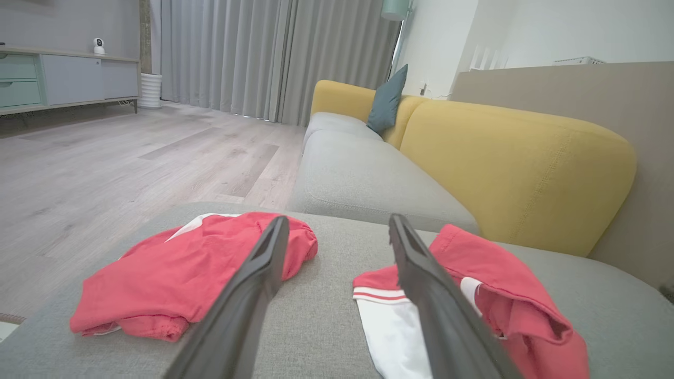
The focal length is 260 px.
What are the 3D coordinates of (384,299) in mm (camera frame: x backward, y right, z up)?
(-305, 56, -117)

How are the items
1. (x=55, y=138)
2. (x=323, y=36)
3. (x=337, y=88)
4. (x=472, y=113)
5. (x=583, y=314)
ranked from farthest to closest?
(x=323, y=36) > (x=337, y=88) > (x=55, y=138) > (x=472, y=113) > (x=583, y=314)

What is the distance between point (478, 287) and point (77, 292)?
0.410 meters

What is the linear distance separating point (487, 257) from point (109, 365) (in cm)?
33.9

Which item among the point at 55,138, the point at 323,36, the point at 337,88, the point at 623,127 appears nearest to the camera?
the point at 623,127

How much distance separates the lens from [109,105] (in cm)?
256.4

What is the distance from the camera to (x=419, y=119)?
1476mm

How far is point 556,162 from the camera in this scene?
2.086 ft

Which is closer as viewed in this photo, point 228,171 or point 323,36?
point 228,171

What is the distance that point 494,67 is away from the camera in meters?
1.714

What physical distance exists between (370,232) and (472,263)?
25.8cm

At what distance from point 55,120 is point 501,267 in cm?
288.0

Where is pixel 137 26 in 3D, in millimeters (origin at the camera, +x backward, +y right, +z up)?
(-2639, -2153, 1890)

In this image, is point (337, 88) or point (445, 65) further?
point (337, 88)

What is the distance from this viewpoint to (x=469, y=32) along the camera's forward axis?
166.2 cm

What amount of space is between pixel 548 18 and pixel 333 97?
1.854m

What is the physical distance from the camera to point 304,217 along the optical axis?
1.668 ft

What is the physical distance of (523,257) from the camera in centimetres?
51.3

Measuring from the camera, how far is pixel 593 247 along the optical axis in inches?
29.42

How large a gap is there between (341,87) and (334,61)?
961mm

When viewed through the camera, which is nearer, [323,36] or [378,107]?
[378,107]

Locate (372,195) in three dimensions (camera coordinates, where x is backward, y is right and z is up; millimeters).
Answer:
(-736, 99, 17)

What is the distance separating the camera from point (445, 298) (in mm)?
67
